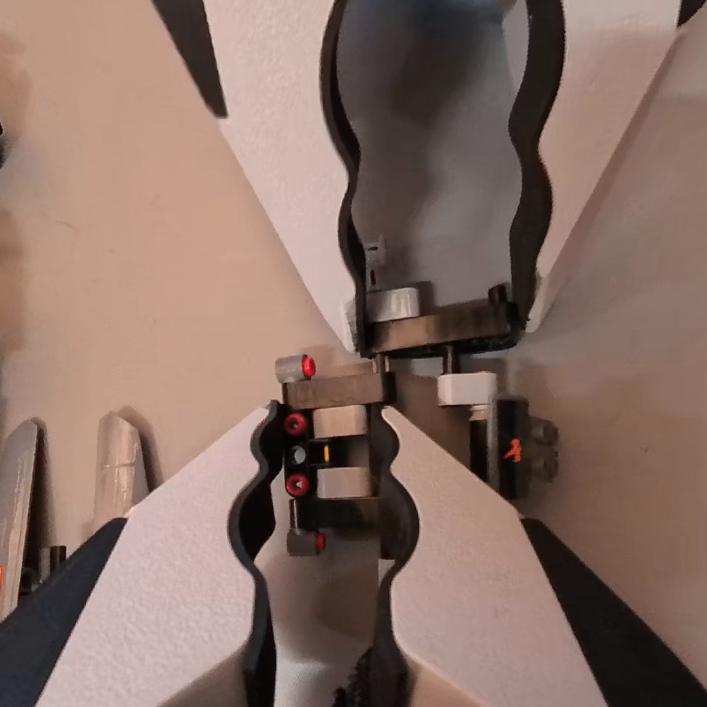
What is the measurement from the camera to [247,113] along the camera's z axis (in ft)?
0.36

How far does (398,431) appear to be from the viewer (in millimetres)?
117

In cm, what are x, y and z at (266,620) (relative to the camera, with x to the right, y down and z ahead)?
(-1.2, 3.8, 6.9)

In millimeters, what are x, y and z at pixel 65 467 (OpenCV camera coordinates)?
(-93, 38, 163)

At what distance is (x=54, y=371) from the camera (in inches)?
6.74

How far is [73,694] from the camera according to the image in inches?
2.20

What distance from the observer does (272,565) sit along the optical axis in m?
0.15

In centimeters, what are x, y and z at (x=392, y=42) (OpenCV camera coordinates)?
(1.0, -8.7, 18.2)

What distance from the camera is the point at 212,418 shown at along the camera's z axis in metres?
0.16

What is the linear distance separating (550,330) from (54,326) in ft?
0.50

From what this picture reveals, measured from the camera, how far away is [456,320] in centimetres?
14.3

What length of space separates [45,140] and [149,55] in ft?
0.14

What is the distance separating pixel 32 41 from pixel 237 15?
137 millimetres

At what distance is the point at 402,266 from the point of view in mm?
167

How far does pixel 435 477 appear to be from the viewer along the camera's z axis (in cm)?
10.2
